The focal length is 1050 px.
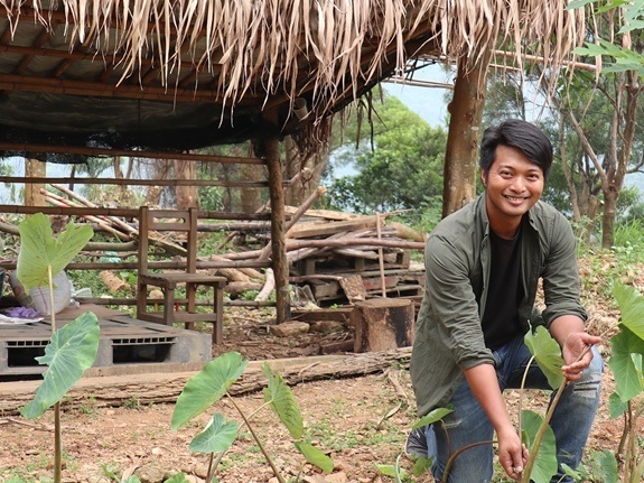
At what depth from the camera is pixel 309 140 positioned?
751cm

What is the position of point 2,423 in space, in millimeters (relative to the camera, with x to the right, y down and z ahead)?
(-1379, 782, 4564)

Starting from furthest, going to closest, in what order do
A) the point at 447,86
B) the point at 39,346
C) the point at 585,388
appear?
the point at 447,86, the point at 39,346, the point at 585,388

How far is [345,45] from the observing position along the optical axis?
4.82 m

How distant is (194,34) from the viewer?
463 centimetres

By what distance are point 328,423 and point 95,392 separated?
1149 millimetres

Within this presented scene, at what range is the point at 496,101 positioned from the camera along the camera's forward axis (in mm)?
18873

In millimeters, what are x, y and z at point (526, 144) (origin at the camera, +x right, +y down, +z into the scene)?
(606, -288, 3086)

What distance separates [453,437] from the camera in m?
3.38

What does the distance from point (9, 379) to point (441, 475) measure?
118 inches

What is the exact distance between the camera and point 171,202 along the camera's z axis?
15022 mm

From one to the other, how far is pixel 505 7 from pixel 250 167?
9.49 meters

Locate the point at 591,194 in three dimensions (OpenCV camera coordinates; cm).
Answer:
(462, -81, 1789)

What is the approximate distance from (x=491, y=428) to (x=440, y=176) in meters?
15.0

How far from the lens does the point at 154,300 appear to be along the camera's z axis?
7.48 meters

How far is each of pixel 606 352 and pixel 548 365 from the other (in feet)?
11.9

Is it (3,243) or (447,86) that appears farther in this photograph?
(3,243)

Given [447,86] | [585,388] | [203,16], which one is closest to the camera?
[585,388]

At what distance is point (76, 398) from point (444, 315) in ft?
7.98

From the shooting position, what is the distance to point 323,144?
7578 mm

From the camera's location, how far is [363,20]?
4853 mm

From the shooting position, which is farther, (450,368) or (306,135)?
(306,135)
